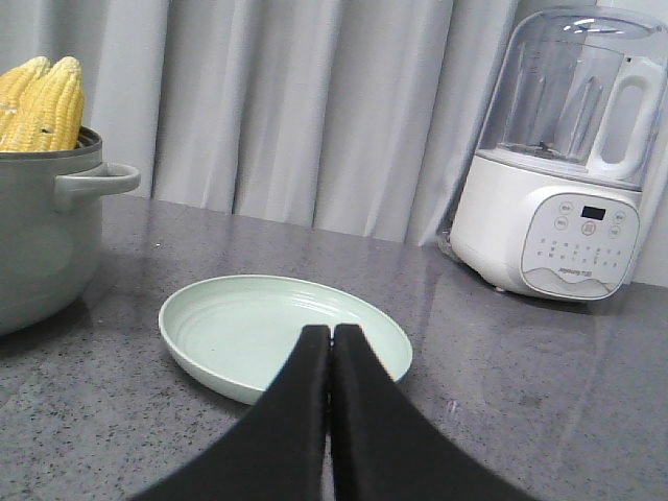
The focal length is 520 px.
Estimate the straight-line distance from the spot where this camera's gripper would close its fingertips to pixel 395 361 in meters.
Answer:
0.295

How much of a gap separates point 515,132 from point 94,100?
61.9cm

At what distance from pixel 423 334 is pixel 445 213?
35.1 centimetres

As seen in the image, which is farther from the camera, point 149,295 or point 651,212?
point 651,212

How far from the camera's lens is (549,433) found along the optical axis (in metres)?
0.390

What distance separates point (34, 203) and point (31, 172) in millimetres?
20

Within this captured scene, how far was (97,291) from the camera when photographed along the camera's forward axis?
464 mm

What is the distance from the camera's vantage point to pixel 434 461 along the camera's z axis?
6.6cm

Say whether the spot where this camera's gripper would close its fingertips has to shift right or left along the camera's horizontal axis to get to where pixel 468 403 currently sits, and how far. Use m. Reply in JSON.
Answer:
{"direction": "right", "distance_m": 0.105}

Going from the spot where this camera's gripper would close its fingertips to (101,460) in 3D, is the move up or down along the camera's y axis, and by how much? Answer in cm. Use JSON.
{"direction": "down", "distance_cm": 9.1}

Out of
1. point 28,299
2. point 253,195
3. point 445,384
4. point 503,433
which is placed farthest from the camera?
point 253,195

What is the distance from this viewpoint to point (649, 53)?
2.084 ft

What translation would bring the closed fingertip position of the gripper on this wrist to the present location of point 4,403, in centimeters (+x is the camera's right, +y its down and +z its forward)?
(-19.4, 6.9, 18.4)

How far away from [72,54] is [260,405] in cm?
80.3

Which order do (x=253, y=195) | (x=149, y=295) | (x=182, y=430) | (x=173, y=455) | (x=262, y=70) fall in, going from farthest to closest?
(x=253, y=195)
(x=262, y=70)
(x=149, y=295)
(x=182, y=430)
(x=173, y=455)

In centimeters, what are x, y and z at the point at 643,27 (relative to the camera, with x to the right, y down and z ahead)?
(37.0, -24.8, 62.2)

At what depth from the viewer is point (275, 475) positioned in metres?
0.062

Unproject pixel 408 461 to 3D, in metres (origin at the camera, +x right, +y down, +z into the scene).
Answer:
(0.009, 0.029, 0.066)

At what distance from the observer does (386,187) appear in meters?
0.817

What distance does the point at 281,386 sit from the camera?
3.42 inches

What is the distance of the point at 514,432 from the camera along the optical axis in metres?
0.382

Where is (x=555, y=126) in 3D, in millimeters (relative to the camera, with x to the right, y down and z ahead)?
(310, -151, 727)

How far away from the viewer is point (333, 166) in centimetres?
81.7

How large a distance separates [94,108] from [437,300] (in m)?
0.559

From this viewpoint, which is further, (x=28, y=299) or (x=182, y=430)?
(x=28, y=299)

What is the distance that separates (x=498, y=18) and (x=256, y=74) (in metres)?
0.364

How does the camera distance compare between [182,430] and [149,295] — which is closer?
[182,430]
